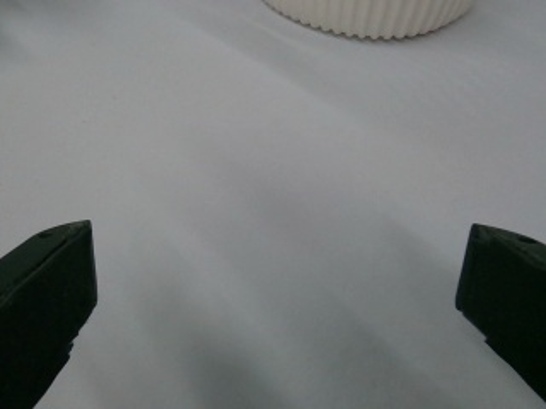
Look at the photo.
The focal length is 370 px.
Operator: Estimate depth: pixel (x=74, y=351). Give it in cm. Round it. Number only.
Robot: 12
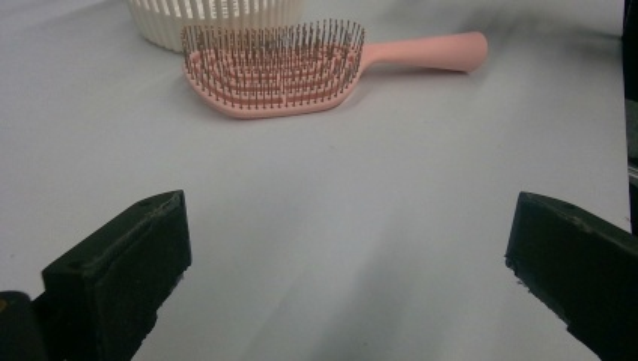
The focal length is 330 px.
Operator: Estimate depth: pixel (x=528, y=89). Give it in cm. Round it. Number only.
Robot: 27
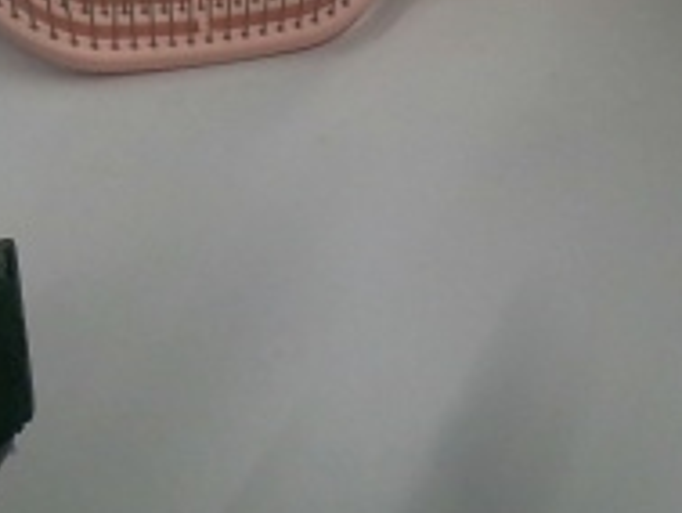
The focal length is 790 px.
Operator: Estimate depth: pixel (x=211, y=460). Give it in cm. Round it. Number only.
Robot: 15
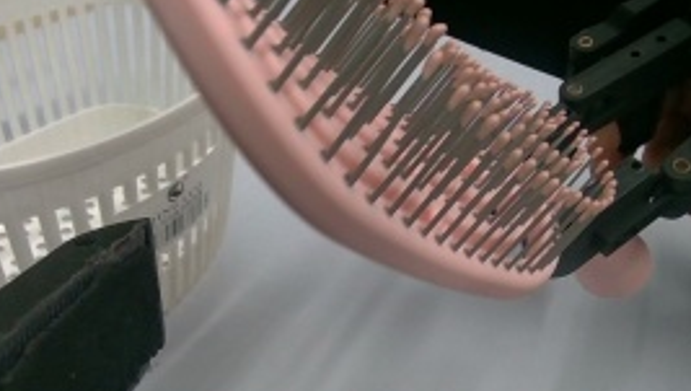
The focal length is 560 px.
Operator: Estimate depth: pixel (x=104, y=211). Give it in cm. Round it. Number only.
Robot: 17
